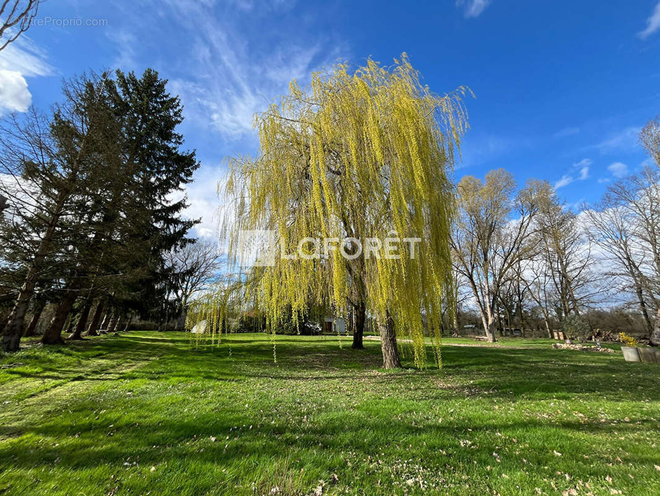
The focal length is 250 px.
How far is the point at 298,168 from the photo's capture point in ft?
19.0

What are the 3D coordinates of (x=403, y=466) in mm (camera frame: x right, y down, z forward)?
(735, 2187, 2543)

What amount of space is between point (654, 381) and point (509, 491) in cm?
761

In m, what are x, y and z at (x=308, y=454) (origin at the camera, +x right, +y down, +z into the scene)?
(-0.23, 2.20, 2.70)

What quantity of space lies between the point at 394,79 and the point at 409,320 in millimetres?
4928

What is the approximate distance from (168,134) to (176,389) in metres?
13.3

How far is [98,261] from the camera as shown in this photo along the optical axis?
8.57 meters

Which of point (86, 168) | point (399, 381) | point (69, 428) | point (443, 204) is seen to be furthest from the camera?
point (86, 168)

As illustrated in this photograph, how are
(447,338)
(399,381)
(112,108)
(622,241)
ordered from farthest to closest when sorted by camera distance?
1. (447,338)
2. (622,241)
3. (112,108)
4. (399,381)

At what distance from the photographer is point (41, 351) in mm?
7766

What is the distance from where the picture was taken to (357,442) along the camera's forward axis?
2992 millimetres

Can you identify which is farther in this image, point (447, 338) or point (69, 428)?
point (447, 338)

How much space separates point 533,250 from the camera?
1942 centimetres

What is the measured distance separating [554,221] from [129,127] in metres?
27.7

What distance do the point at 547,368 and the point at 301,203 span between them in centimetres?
901

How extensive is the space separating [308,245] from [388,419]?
3.26 meters

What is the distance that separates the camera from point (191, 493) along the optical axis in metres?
2.10

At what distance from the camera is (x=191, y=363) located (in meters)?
7.91

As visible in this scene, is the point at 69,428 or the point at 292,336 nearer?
the point at 69,428

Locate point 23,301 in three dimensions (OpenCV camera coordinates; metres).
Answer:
(-8.87, 1.55, 7.34)

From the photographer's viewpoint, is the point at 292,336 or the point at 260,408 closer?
the point at 260,408

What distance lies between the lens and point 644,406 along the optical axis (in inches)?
169

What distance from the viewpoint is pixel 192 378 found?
6.04 m
